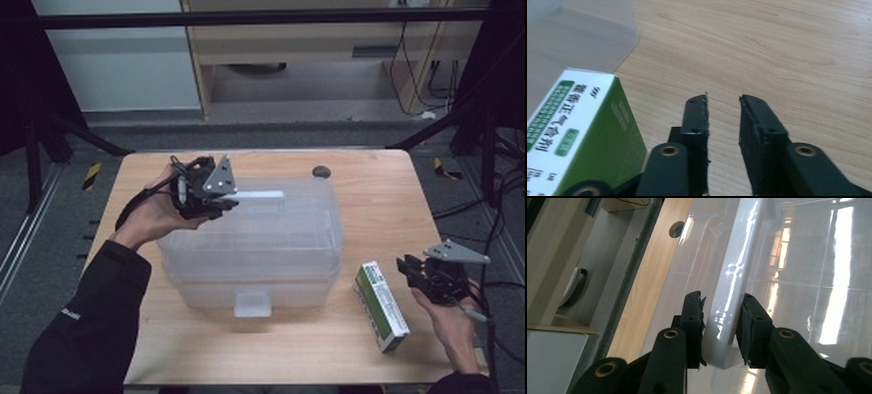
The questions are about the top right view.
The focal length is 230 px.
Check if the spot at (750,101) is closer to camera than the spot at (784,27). Yes.
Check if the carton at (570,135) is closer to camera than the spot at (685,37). Yes.
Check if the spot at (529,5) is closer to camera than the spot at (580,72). No.
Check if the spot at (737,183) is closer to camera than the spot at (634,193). No.
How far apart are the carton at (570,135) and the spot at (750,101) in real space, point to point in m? 0.074
